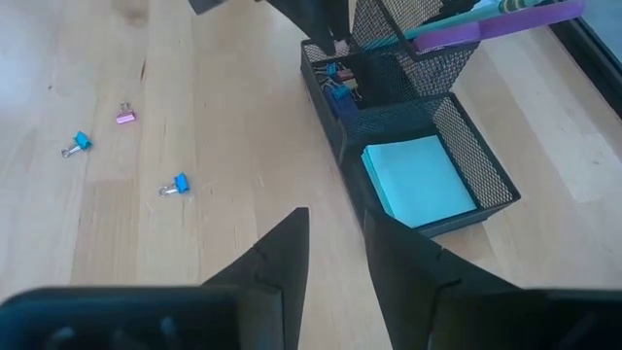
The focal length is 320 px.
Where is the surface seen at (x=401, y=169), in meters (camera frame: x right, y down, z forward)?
(0.078, -0.004, 0.269)

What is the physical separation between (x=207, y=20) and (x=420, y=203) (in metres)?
0.308

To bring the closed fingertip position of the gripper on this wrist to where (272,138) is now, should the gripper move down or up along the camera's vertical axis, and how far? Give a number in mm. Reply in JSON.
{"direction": "up", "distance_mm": 52}

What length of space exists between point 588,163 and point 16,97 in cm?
54.9

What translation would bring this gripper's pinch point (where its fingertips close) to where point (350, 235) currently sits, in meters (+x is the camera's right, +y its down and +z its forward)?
(0.021, 0.031, 0.144)

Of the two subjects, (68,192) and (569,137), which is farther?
(569,137)

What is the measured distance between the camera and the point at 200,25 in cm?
35.6

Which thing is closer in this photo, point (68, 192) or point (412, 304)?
point (412, 304)

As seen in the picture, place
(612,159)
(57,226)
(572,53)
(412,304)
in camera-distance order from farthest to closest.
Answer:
(572,53) > (612,159) > (57,226) > (412,304)

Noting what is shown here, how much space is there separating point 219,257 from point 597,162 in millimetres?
353

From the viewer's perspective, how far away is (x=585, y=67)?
1.136 ft

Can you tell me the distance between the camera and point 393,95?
29.4 centimetres

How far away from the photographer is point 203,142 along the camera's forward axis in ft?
0.940

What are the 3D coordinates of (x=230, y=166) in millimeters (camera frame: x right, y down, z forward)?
(-70, -7, 277)

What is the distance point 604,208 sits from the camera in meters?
0.273

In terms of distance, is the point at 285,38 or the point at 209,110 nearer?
the point at 209,110

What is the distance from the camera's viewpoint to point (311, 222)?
0.843 feet

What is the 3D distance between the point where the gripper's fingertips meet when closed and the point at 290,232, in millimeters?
31

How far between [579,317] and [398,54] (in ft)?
0.881

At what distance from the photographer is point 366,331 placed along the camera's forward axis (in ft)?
0.728

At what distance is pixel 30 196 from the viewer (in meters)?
0.256

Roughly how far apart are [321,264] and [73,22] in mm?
380

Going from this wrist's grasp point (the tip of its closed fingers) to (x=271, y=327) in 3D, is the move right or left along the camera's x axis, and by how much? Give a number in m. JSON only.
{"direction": "left", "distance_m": 0.017}

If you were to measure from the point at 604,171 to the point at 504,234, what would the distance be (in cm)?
12.8

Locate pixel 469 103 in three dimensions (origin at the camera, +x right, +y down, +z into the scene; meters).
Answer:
(0.163, -0.073, 0.321)

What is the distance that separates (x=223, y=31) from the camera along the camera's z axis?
35.4 centimetres

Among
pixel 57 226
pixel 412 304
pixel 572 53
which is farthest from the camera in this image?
pixel 572 53
